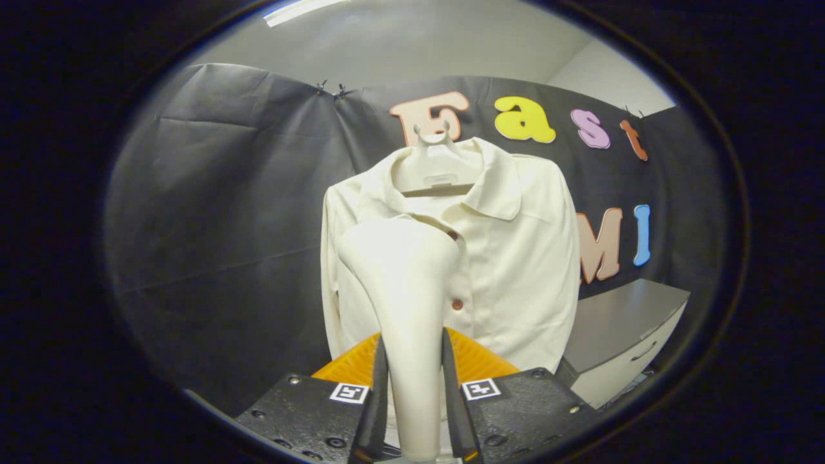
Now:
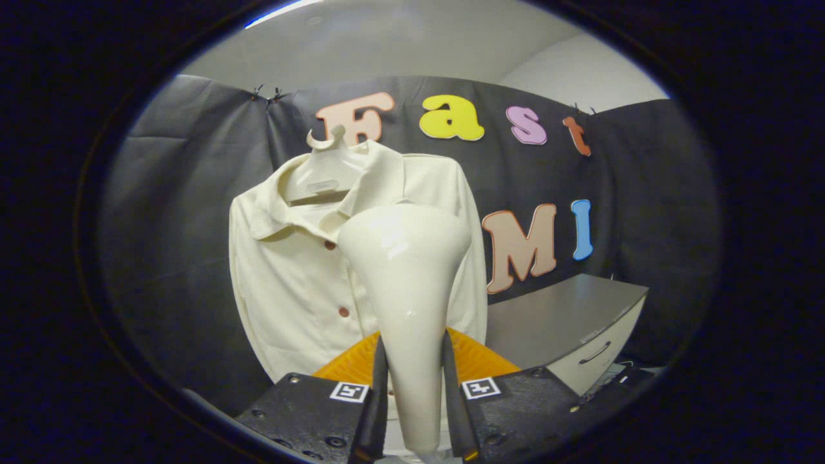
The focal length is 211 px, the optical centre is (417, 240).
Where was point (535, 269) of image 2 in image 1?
[601, 273]
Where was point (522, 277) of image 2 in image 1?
[589, 280]
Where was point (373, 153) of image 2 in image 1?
[489, 150]
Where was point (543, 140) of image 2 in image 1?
[606, 144]
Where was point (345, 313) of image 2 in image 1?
[459, 306]
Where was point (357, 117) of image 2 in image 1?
[433, 115]
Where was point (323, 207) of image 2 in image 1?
[442, 200]
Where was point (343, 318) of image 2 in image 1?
[455, 310]
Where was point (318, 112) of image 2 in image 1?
[392, 109]
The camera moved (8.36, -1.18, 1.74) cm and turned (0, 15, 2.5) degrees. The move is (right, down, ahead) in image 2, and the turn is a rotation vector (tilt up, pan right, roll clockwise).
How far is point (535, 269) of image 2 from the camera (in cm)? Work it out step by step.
Match in image 1: (601, 273)
Lens distortion: too large to triangulate
Depth ≈ 70.2 cm
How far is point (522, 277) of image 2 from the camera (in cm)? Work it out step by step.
Match in image 1: (589, 280)
Lens distortion: too large to triangulate
Depth ≈ 69.5 cm
